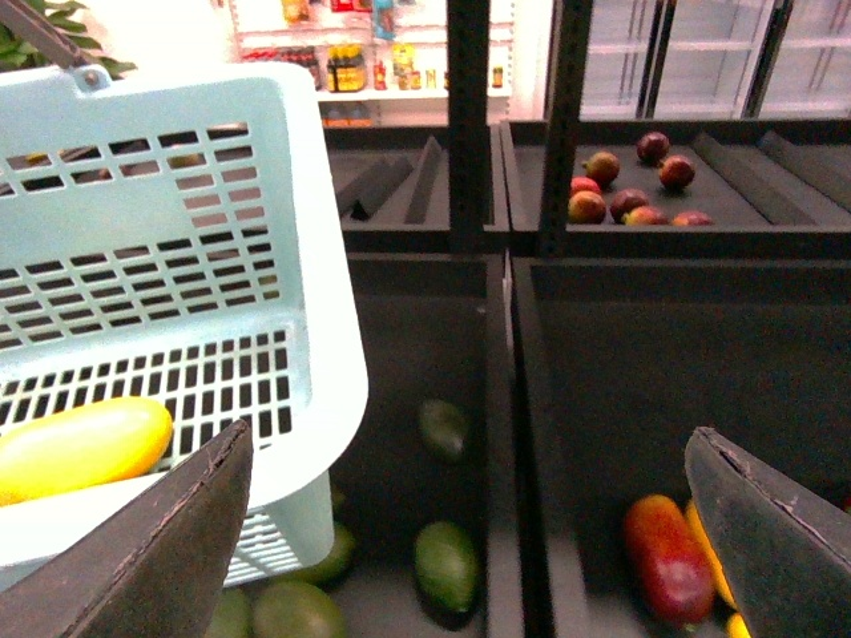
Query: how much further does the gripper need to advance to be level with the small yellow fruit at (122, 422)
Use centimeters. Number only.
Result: 16.9
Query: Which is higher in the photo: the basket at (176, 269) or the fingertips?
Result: the basket at (176, 269)
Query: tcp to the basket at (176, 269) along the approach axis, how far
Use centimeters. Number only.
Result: 27.8
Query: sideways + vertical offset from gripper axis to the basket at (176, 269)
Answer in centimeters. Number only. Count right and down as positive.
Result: [-19.2, 8.8]
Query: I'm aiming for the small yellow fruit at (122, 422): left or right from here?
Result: left
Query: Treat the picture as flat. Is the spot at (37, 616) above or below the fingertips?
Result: below
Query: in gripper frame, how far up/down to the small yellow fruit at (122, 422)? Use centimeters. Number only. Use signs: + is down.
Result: 14.0
